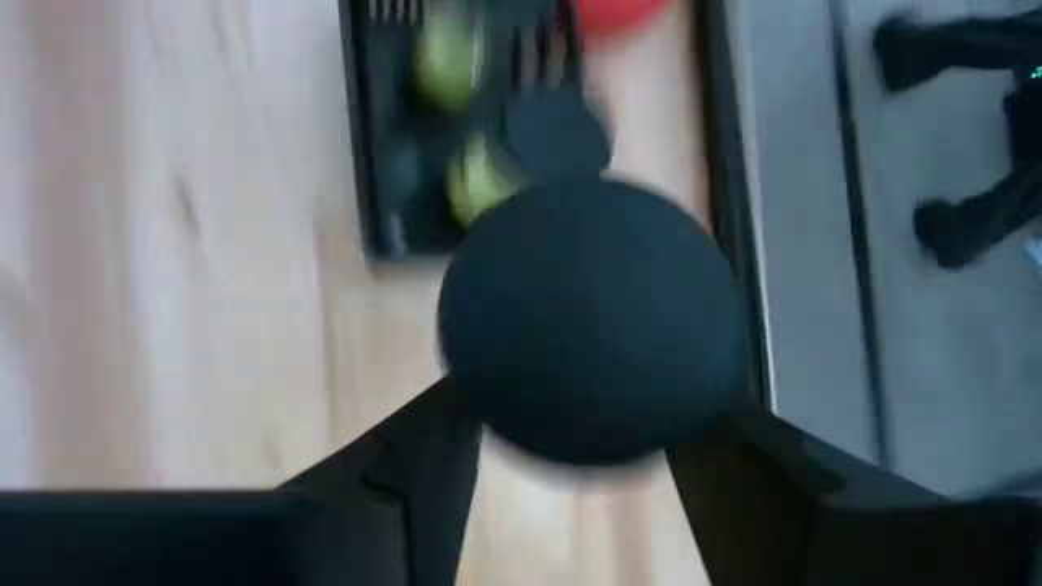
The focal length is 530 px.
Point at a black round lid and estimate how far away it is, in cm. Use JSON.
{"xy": [591, 331], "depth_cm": 7.6}
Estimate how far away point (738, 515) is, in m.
0.074
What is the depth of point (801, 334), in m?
0.375
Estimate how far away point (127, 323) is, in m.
0.218
